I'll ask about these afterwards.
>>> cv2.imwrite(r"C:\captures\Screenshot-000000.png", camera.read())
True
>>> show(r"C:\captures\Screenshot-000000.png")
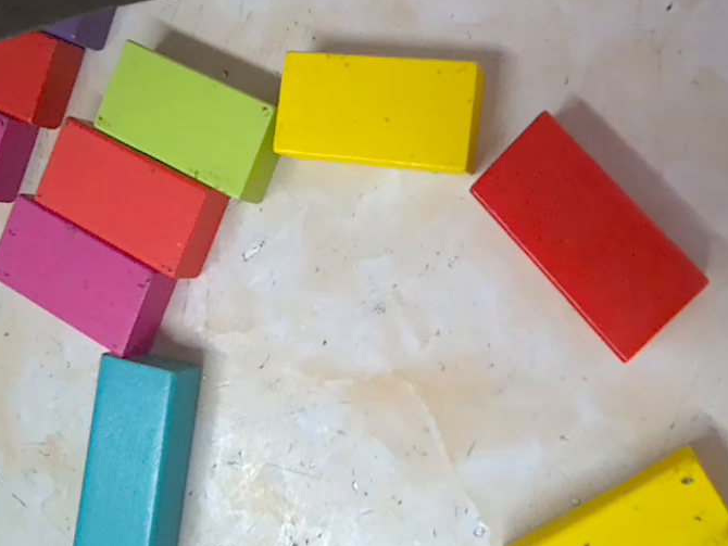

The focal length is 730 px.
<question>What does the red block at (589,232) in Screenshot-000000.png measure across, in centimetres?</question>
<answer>around 3.0 cm</answer>
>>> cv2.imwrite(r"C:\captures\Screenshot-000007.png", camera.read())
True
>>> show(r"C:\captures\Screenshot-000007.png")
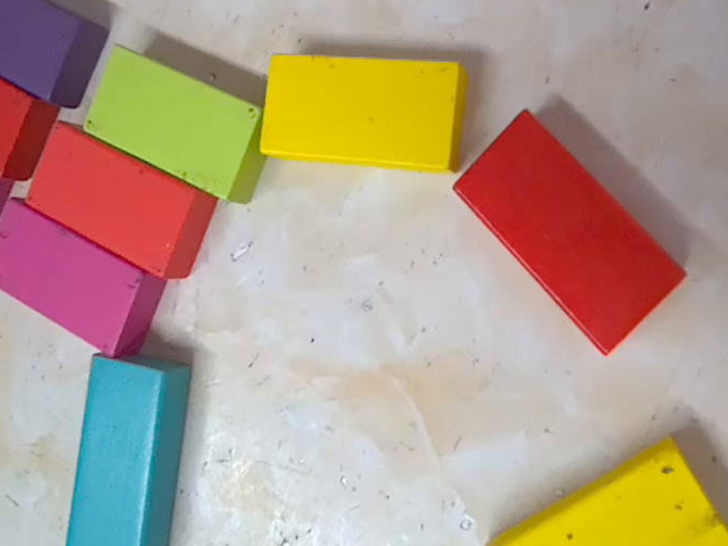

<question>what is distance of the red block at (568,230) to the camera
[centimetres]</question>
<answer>around 20.1 cm</answer>
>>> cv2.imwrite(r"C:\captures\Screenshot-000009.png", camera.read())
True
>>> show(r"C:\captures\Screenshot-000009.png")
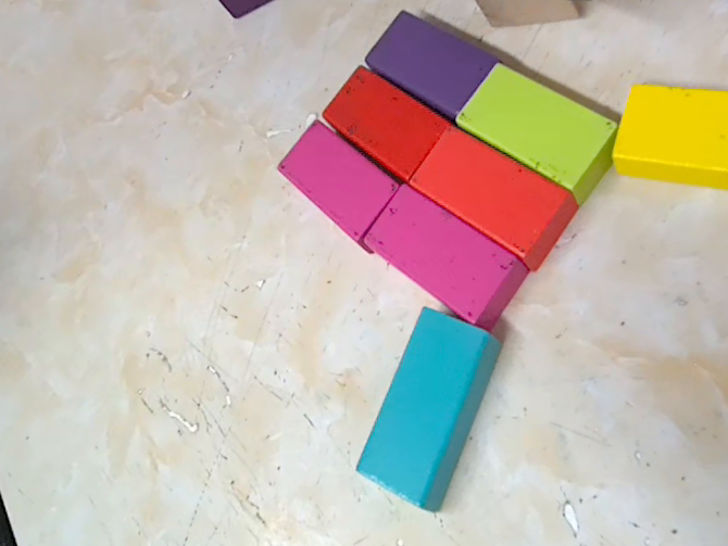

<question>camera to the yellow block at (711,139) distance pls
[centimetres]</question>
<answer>around 25.6 cm</answer>
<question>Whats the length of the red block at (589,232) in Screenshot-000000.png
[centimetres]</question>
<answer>around 6.1 cm</answer>
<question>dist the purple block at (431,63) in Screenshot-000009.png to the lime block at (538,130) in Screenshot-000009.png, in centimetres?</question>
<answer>around 6.2 cm</answer>
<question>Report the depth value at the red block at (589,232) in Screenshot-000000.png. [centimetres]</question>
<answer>around 19.8 cm</answer>
